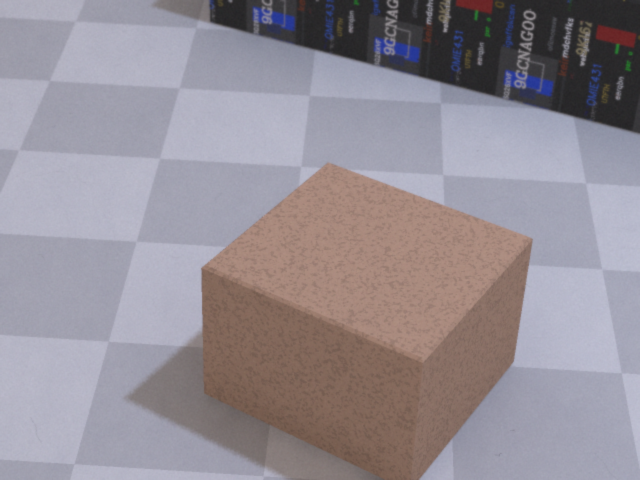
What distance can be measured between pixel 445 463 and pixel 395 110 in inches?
7.25

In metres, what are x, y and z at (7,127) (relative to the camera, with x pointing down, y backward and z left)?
(-0.041, -0.492, 0.113)

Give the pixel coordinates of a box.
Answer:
(363, 320)

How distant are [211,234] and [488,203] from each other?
96mm

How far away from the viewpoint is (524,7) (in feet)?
1.63

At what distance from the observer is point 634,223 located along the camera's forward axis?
45.6cm

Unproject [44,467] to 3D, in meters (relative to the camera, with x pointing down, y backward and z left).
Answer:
(0.060, -0.356, 0.072)

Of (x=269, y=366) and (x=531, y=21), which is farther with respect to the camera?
(x=531, y=21)

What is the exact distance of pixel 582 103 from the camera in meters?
0.51

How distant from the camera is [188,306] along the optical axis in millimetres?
412

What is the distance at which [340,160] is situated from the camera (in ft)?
1.58

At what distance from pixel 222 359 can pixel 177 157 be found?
130 mm

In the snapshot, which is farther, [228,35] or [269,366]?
[228,35]

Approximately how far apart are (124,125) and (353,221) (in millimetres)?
152

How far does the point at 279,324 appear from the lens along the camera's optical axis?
0.35m

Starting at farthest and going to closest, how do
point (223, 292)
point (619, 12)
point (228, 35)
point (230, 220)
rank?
point (228, 35) → point (619, 12) → point (230, 220) → point (223, 292)

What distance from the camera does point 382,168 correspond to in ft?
1.57

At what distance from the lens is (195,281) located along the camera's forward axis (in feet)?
1.39
